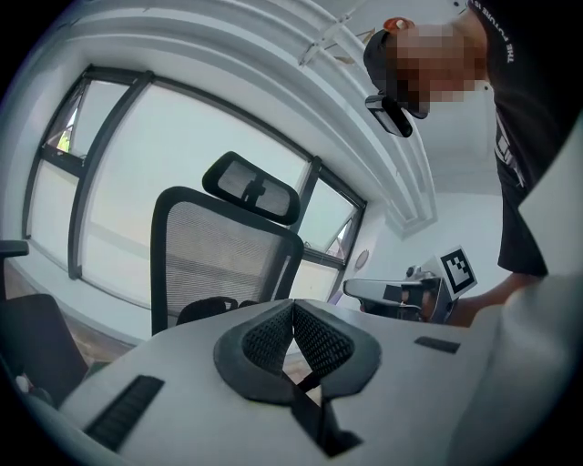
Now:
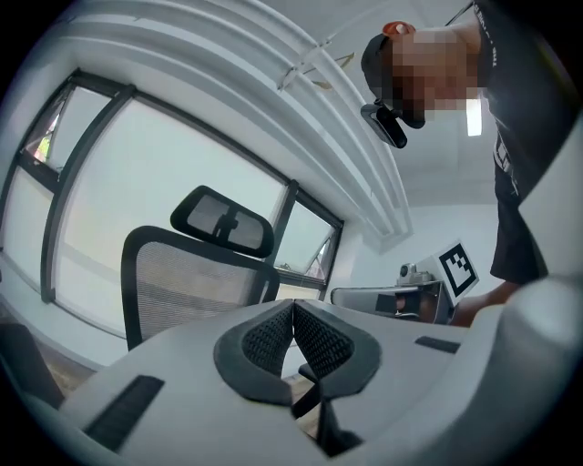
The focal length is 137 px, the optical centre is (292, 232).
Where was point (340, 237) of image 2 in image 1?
[362, 217]
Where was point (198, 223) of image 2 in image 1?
[227, 187]
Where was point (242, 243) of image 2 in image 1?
[269, 209]
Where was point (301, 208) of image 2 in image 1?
[323, 186]
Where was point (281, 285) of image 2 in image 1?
[302, 260]
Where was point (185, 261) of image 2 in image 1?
[214, 223]
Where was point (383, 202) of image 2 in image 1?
[408, 184]
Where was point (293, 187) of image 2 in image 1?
[316, 163]
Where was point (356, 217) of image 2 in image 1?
[380, 198]
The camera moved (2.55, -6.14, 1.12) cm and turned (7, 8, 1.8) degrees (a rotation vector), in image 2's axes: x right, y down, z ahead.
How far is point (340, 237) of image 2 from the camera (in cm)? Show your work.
In image 1: (362, 217)
Lens distortion: small
Corrected for the turn = (362, 217) rotated by (-7, -8, -1.8) degrees = (339, 232)
Shift in y = 232 − 237 = -5 px, too small to triangulate
Depth ≈ 177.4 cm
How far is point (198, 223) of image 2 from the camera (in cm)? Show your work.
In image 1: (227, 187)
Lens distortion: too large to triangulate
Depth ≈ 38.1 cm
